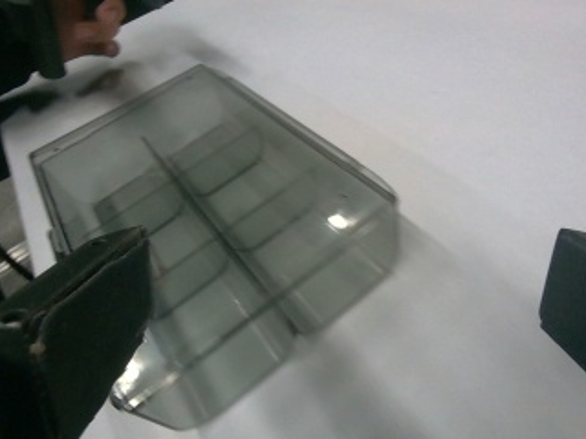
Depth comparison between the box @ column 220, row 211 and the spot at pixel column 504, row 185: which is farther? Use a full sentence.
Comparing the box @ column 220, row 211 with the spot at pixel column 504, row 185, the object at greater depth is the box @ column 220, row 211.
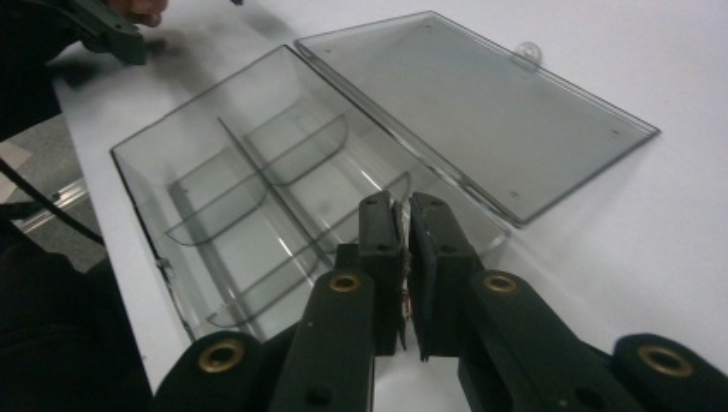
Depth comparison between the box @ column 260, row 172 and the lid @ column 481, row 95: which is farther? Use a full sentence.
Comparing the box @ column 260, row 172 with the lid @ column 481, row 95, the object at greater depth is the lid.
